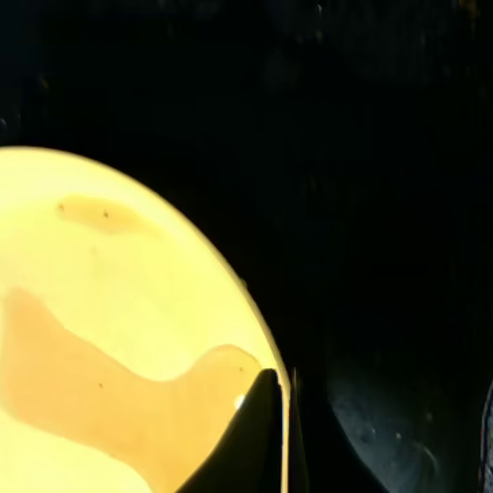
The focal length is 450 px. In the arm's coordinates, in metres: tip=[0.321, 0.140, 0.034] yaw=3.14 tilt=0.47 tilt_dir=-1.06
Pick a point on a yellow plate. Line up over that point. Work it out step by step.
Yellow plate: at (59, 344)
Where the gripper would land: (313, 355)
Offset right in the picture ≈ -0.093 m
Offset up in the picture ≈ -0.003 m
Picture right, in the arm's axes = (cos(yaw), sin(yaw)) = (cos(3.14), sin(3.14)) = (-1.000, 0.002)
Picture up, in the arm's axes = (-sin(yaw), cos(yaw)) = (-0.002, -1.000)
Move = offset right × picture right + offset up × picture up = -0.093 × (-1.000, 0.002) + (-0.003) × (-0.002, -1.000) = (0.093, 0.003) m
Target = tip + move = (0.321, 0.140) + (0.093, 0.003) = (0.414, 0.143) m
Length of the move = √(0.093² + 0.003²) = 0.093 m
Lined up before moving (within 0.02 m)? 0.093 ≥ 0.02, so no
